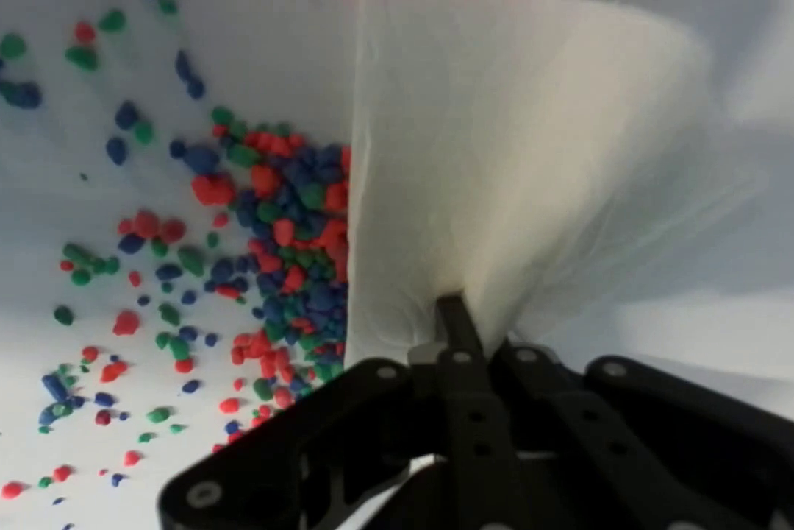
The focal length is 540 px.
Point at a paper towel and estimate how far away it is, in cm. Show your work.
Location: (534, 170)
Opposite edges: (352, 182), (739, 182)
Span in pixels = 739 - 352 = 387 px
True span ≈ 11.1 cm
Depth = focal length * true span / span in pixels = 540 * 11.1 / 387 = 15.5 cm
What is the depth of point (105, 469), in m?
0.217
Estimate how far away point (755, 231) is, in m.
0.162
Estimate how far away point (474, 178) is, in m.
0.156
